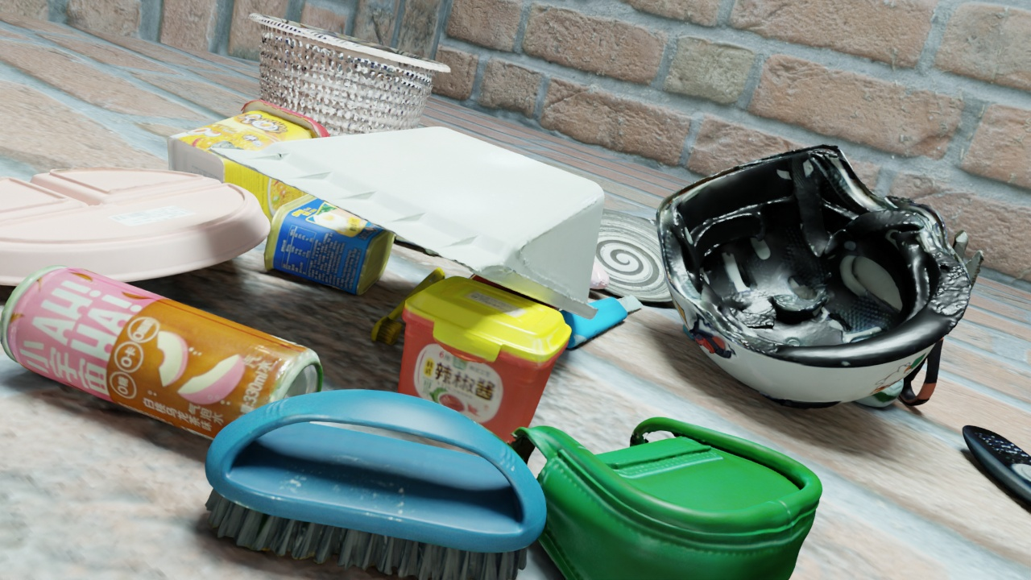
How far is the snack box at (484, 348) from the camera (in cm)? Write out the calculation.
Edges: (401, 314), (547, 382)
Real size parallel to the image plane ~ 9.7 cm
Apparent size = sqrt((547 - 401)**2 + (382 - 314)**2) = 161 px
Focal length ~ 740 px
Depth = focal length * real size / apparent size = 740 * 9.7 / 161 = 44.6 cm
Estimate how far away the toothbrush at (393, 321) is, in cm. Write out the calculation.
Edges: (435, 268), (378, 342)
Real size parallel to the image plane ~ 7.8 cm
Apparent size = sqrt((435 - 378)**2 + (342 - 268)**2) = 93 px
Depth = focal length * real size / apparent size = 740 * 7.8 / 93 = 62.1 cm
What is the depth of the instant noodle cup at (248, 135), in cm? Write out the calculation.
Edges: (180, 132), (304, 195)
Real size parallel to the image plane ~ 13.4 cm
Apparent size = sqrt((304 - 180)**2 + (195 - 132)**2) = 139 px
Depth = focal length * real size / apparent size = 740 * 13.4 / 139 = 71.3 cm
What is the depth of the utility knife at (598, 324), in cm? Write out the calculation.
Edges: (571, 331), (642, 304)
Real size parallel to the image plane ~ 7.4 cm
Apparent size = sqrt((642 - 571)**2 + (331 - 304)**2) = 76 px
Depth = focal length * real size / apparent size = 740 * 7.4 / 76 = 72.1 cm
